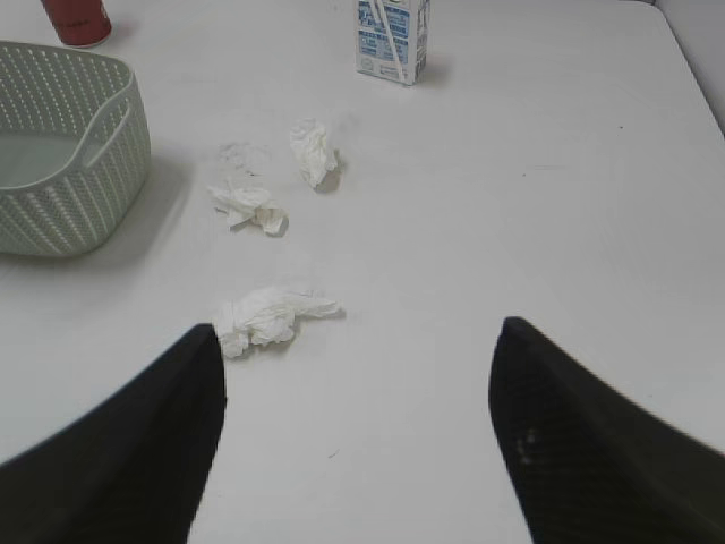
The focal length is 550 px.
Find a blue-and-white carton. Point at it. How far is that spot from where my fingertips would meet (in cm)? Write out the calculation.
Where the fingertips would meet: pixel (359, 368), depth ≈ 12.1 cm
Blue-and-white carton: pixel (393, 40), depth ≈ 50.7 cm
Forward = object depth - fingertip depth = 50.7 - 12.1 = 38.6 cm
Right of the fingertips ≈ 2.7 cm
Down from the fingertips ≈ -21.7 cm
Distance = sqrt(forward^2 + right^2 + down^2) = sqrt(38.6^2 + 2.7^2 + (-21.7)^2) = 44.4 cm
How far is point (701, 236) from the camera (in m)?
0.408
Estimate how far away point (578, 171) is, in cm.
45.3
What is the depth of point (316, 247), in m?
0.414
